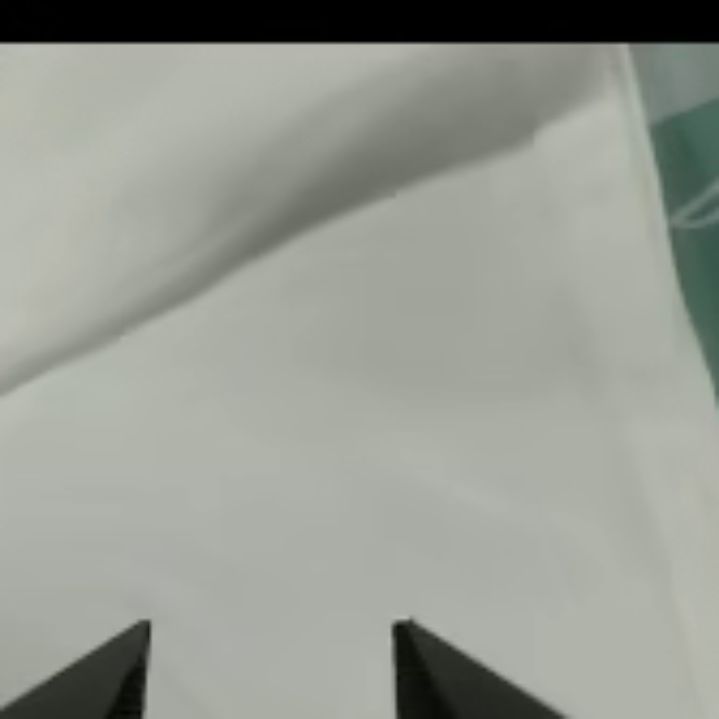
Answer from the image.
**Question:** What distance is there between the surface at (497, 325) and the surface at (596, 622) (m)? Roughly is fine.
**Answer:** 0.08m

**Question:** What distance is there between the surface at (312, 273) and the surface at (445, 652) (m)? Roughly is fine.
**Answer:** 0.13m

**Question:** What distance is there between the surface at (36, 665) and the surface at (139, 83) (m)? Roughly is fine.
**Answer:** 0.22m

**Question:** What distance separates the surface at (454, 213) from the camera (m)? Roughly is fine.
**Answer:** I'd estimate 0.26m.

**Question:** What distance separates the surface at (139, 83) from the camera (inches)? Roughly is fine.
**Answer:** Somewhere near 12in.

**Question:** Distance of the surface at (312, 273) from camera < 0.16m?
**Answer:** no

